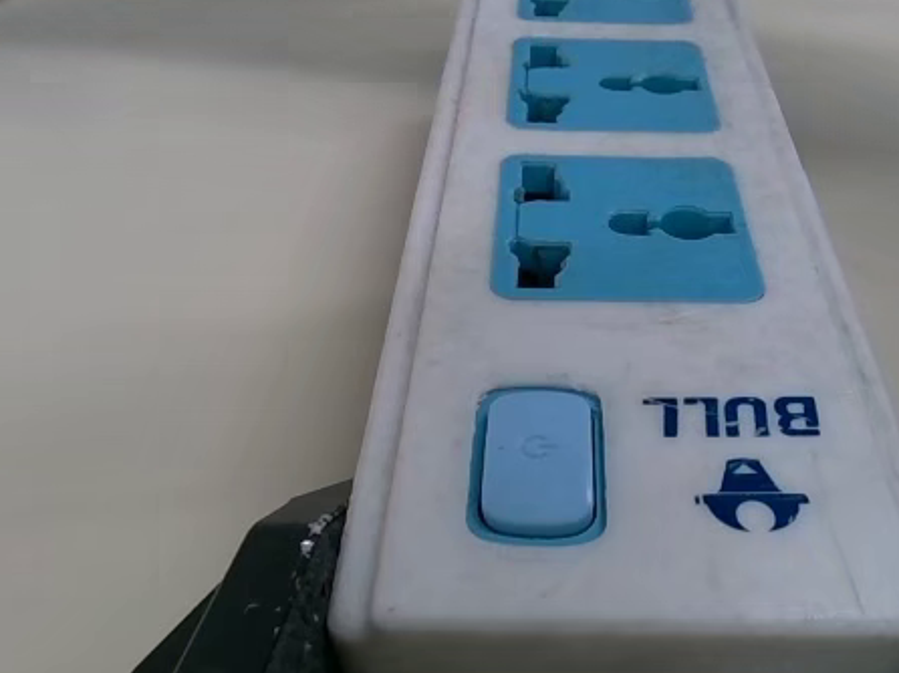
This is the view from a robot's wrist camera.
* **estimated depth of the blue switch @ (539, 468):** 75 mm
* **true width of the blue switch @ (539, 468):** 11 mm
